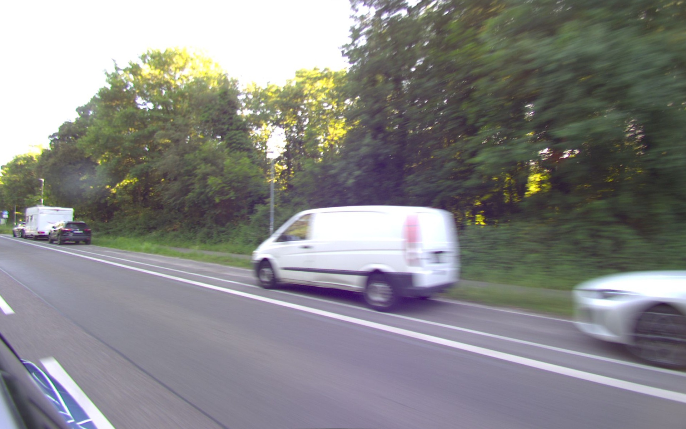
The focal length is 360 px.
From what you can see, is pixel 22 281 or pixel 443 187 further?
pixel 443 187

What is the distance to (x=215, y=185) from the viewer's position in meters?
21.5

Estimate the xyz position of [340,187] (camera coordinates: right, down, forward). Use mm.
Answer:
(153, -1329, 18859)

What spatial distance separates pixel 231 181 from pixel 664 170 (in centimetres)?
1978

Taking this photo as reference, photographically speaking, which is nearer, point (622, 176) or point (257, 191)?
point (622, 176)

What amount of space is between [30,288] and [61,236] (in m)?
19.2

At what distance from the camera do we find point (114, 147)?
1103 inches

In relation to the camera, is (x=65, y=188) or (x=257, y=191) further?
(x=65, y=188)

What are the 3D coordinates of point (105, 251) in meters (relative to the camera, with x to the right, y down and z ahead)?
(-13.40, 2.14, 20.58)

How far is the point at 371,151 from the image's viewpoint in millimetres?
15320

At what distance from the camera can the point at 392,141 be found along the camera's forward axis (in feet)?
59.9

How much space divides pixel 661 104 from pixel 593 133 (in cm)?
250

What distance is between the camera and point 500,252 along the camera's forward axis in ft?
37.7

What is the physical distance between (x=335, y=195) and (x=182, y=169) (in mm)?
13297

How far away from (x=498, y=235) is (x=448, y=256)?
5546 mm

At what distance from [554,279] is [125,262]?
15.1 metres

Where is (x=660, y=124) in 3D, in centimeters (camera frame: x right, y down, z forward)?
(840, -224, 928)

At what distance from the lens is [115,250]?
72.0ft

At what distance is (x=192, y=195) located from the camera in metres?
25.6

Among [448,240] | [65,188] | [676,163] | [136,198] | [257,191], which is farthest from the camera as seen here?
[136,198]

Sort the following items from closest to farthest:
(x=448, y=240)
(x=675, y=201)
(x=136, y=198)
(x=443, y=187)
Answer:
1. (x=448, y=240)
2. (x=675, y=201)
3. (x=443, y=187)
4. (x=136, y=198)

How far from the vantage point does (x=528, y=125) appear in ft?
36.6

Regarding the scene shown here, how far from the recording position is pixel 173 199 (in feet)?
86.8
